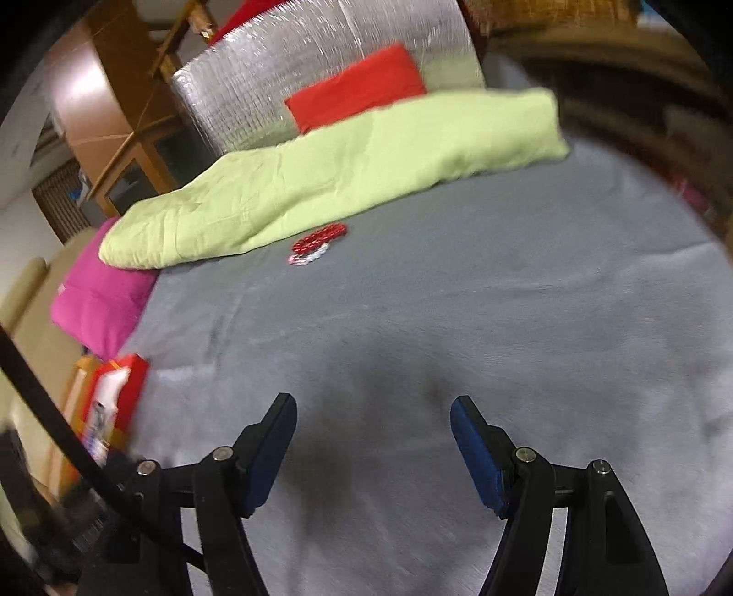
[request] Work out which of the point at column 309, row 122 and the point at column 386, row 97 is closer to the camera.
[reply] The nearer one is the point at column 386, row 97.
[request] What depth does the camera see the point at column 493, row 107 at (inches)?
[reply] 10 in.
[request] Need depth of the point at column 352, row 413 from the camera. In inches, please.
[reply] Roughly 7 in.
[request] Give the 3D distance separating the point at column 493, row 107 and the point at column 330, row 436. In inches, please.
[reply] Close to 16 in.
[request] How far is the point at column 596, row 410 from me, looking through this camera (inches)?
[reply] Maybe 5 in.
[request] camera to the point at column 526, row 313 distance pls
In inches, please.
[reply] The depth is 7 in.
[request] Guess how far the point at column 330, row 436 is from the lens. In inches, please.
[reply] Roughly 7 in from the viewpoint.
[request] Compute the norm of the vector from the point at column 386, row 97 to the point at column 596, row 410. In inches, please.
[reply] 32 in
